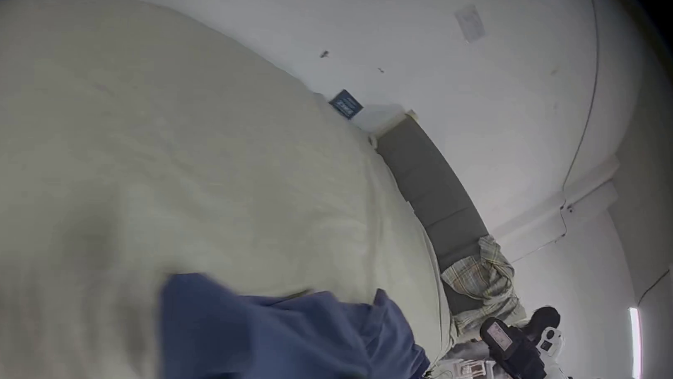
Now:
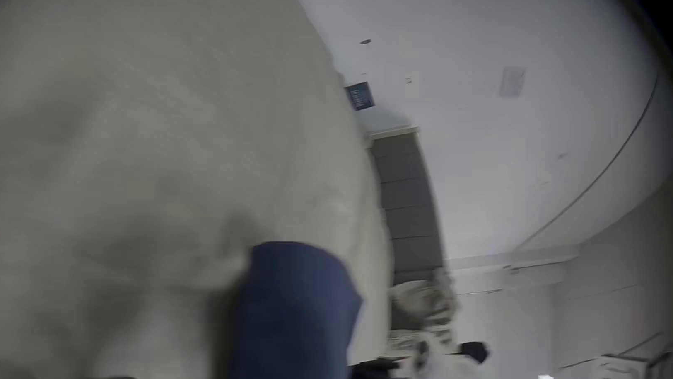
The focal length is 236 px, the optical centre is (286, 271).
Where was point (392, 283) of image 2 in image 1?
[440, 269]
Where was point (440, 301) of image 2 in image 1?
[493, 270]
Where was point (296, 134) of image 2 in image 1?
[263, 190]
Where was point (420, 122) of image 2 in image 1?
[410, 105]
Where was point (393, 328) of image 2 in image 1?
[454, 313]
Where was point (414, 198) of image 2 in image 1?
[435, 179]
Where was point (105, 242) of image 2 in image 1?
[147, 305]
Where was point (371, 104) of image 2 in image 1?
[359, 107]
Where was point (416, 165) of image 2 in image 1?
[425, 146]
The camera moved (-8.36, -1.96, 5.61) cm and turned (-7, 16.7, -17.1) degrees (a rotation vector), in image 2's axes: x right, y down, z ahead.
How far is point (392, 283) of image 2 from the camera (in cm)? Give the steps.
Match in image 1: (440, 269)
Lens distortion: too large to triangulate
Depth by eye ≈ 97.2 cm
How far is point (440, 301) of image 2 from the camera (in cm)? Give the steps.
Match in image 1: (493, 270)
Lens distortion: too large to triangulate
Depth by eye ≈ 83.4 cm
